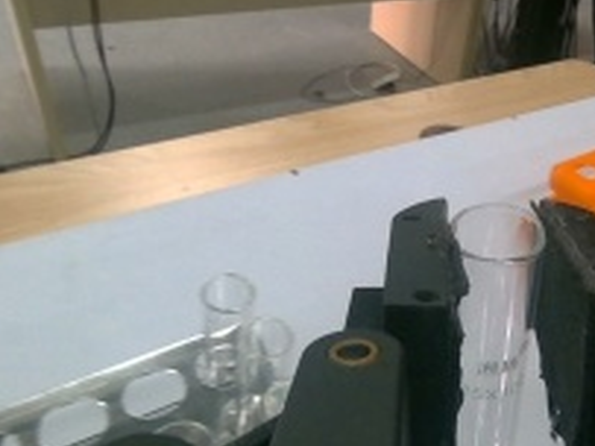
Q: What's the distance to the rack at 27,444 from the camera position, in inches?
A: Approximately 7.8 inches
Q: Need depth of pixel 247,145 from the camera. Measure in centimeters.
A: Approximately 50.5 centimeters
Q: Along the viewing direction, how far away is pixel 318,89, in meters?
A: Approximately 2.039 meters
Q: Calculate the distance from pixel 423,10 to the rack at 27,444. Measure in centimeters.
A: Approximately 200.4 centimeters
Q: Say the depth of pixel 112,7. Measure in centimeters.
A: Approximately 145.6 centimeters
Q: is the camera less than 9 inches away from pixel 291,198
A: Nope
